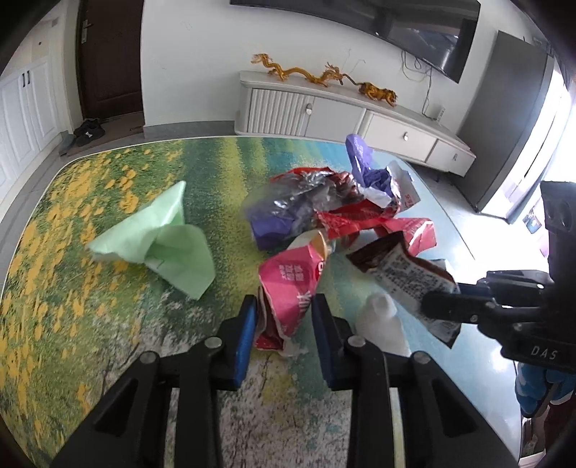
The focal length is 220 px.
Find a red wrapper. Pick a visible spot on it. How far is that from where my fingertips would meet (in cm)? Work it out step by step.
Where the fingertips would meet: at (284, 300), depth ≈ 13.1 cm
Red wrapper: at (291, 275), depth ≈ 12.1 cm
Ahead = object depth - fingertip depth = 12.1 - 13.1 = -1.0 cm
Right of the fingertips ≈ 0.4 cm
Down from the fingertips ≈ -1.7 cm
Straight-line distance = sqrt(ahead^2 + right^2 + down^2) = sqrt((-1.0)^2 + 0.4^2 + (-1.7)^2) = 2.0 cm
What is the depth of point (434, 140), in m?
1.093
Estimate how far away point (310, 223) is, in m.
0.147
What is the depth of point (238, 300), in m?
0.140
